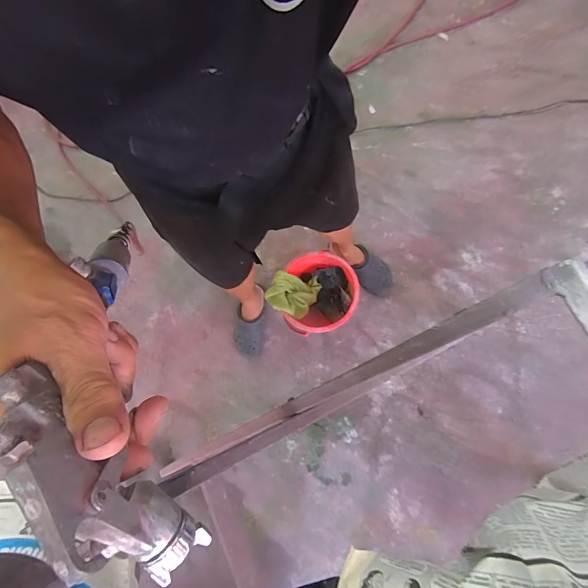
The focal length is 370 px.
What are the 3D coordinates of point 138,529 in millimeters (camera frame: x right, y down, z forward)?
(-77, 117, 182)

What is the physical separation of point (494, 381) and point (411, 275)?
1.454ft

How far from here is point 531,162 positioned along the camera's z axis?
4.582 ft

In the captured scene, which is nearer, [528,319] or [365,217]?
[528,319]

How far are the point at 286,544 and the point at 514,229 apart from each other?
1340 millimetres

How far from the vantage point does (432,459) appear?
1.179 meters

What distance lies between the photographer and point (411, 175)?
145.3 cm

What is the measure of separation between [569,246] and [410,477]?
0.952 meters

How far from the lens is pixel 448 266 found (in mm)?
1327

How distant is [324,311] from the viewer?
47.79 inches

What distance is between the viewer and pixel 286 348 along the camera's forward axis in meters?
1.338

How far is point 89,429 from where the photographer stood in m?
0.168

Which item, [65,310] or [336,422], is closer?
[65,310]

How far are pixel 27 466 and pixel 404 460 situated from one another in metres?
1.238

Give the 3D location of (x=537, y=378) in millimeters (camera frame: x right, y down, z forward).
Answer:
(798, 276, 1204)

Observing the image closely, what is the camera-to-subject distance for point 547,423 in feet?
3.785

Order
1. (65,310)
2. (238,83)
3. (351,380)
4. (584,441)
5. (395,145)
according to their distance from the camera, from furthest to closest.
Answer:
1. (395,145)
2. (584,441)
3. (351,380)
4. (238,83)
5. (65,310)

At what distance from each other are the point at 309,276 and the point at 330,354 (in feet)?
0.980

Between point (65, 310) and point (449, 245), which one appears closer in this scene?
point (65, 310)

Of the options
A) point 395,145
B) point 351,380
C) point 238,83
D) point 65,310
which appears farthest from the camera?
point 395,145

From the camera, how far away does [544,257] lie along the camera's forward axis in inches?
50.69

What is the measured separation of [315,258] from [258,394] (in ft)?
1.735

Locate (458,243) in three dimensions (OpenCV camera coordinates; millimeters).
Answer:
(599, -183, 1340)
